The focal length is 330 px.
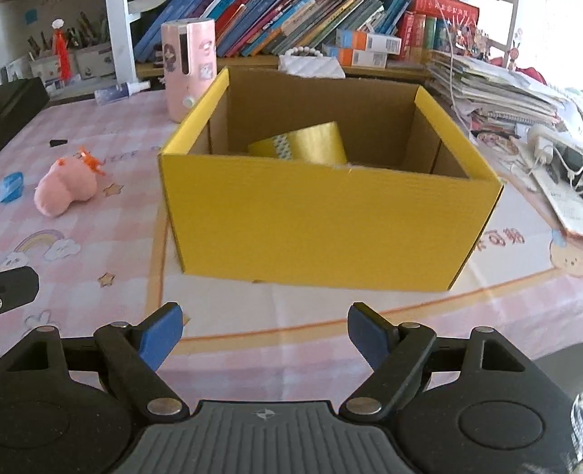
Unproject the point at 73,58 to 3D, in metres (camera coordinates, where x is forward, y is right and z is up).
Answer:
(0.648, -0.551, 0.460)

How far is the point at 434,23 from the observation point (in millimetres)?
707

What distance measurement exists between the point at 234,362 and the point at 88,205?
0.832 ft

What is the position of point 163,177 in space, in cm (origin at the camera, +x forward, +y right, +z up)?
(21.2, -8.5, 4.0)

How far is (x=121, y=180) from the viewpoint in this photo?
375 mm

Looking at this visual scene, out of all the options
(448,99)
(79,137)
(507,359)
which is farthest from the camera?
(448,99)

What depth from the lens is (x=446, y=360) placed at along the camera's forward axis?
0.277 feet

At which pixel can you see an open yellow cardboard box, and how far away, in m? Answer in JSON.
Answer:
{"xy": [321, 221], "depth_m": 0.231}

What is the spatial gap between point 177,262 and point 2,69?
0.84 meters

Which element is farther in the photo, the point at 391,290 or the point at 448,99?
the point at 448,99

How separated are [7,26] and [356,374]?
1.11 meters

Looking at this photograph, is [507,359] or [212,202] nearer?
[507,359]

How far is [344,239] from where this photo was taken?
0.24 m

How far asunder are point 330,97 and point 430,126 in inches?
4.71

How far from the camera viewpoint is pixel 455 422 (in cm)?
5.1

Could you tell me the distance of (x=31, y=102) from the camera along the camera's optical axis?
1.743 ft

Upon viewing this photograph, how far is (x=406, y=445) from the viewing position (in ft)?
0.15

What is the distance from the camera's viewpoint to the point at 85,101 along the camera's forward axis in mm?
581
